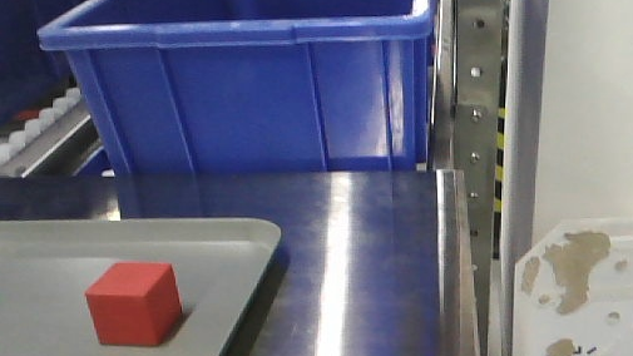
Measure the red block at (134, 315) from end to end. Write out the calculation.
Actual span ≈ 4.9 cm
Edge pixels: (134, 261), (134, 345)
Span in pixels = 345 - 261 = 84 px
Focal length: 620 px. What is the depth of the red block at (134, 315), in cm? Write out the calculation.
Depth = focal length * actual span / span in pixels = 620 * 4.9 / 84 = 36.2 cm
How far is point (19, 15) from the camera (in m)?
0.816
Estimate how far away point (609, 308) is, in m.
0.891
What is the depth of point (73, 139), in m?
0.722
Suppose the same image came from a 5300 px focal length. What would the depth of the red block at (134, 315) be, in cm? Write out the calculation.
Depth = focal length * actual span / span in pixels = 5300 * 4.9 / 84 = 309.2 cm
